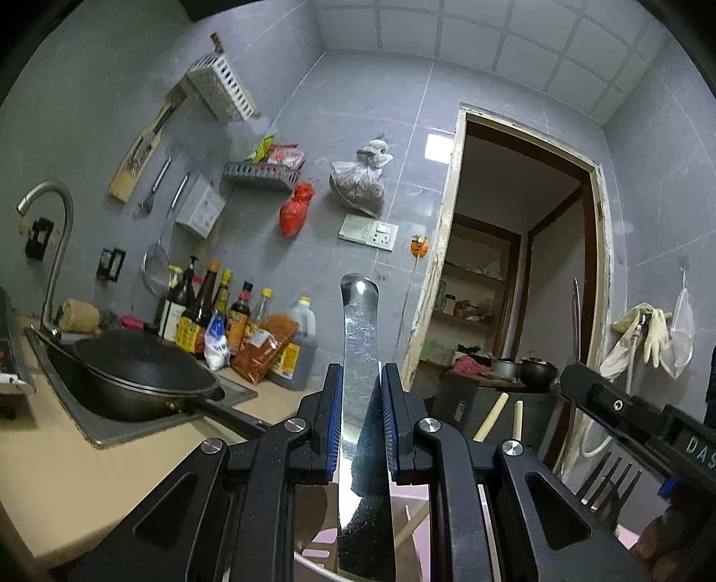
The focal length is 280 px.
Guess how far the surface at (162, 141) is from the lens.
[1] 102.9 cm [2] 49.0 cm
[2] 49.0 cm

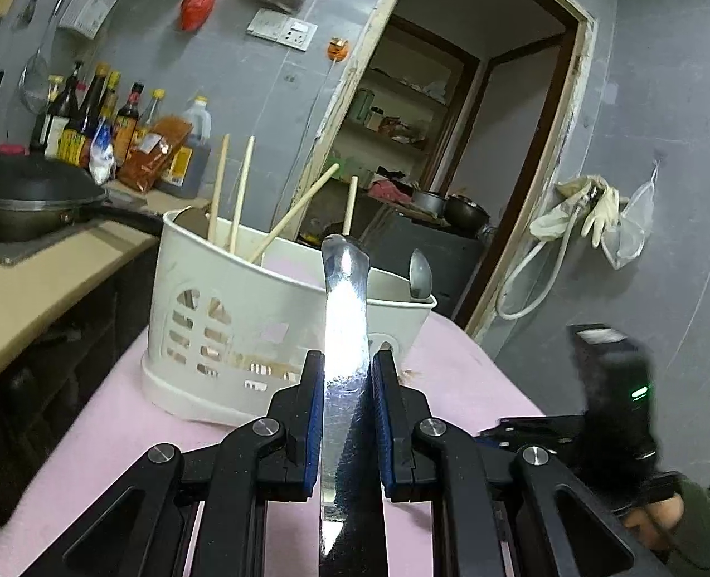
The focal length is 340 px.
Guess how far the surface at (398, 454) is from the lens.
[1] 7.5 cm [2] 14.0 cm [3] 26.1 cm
[1] 7.5 cm

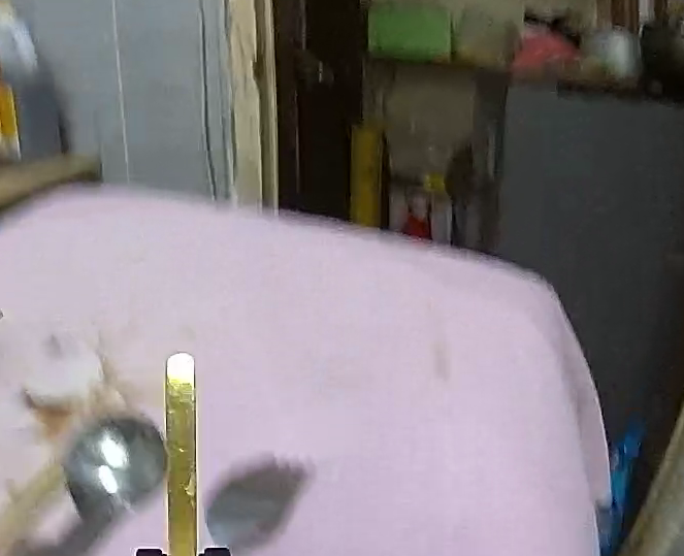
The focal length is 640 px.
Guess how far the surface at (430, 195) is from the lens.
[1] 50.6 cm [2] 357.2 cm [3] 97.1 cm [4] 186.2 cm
[4] 186.2 cm

